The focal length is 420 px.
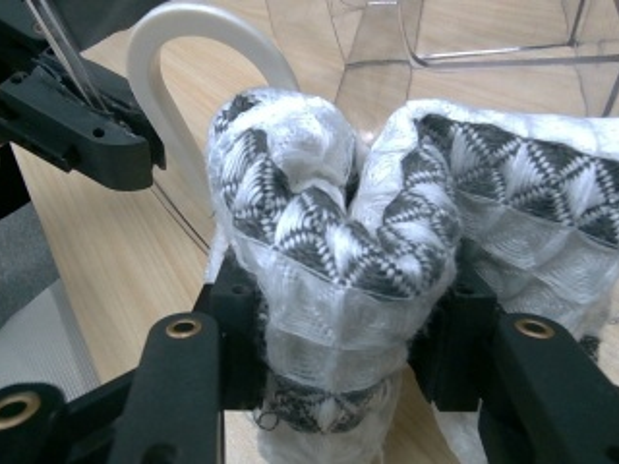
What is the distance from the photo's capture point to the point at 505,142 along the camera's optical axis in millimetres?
71

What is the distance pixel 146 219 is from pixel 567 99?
21.7 centimetres

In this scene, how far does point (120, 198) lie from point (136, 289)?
0.071 metres

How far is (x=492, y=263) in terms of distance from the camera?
0.085 metres

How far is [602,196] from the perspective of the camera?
0.069 metres

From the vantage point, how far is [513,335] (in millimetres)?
67

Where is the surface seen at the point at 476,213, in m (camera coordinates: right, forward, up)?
(0.031, 0.079, 0.003)

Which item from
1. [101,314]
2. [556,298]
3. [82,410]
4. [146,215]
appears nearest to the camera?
[82,410]

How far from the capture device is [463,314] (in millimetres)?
71

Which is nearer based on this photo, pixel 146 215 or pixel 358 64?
pixel 146 215

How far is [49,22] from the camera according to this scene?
0.418 ft

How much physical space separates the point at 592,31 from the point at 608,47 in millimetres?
16

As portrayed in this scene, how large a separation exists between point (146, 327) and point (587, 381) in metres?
0.164

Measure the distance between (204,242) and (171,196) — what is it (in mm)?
46

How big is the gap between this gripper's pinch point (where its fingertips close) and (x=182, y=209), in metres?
0.130

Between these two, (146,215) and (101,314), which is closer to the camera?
(101,314)

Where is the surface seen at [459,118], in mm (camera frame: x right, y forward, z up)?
(26, 73, 19)

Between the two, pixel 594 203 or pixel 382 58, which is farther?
pixel 382 58

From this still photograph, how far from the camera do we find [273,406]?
0.078 metres

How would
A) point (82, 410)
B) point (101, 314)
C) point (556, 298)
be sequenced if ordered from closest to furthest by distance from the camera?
1. point (82, 410)
2. point (556, 298)
3. point (101, 314)

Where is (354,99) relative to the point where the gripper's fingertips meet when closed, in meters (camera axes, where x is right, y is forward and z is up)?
(0.021, 0.128, 0.082)

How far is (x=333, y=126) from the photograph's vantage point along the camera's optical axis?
75mm

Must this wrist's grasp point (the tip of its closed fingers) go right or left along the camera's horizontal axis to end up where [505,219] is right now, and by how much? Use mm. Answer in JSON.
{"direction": "right", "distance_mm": 30}

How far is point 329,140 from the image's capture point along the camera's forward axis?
0.073 meters

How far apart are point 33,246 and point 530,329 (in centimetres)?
150.4

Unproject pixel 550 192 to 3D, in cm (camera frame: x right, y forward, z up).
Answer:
(4.0, 7.0, 0.7)

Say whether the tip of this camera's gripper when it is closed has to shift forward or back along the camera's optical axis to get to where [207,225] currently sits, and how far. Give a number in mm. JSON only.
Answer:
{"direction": "forward", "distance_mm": 96}
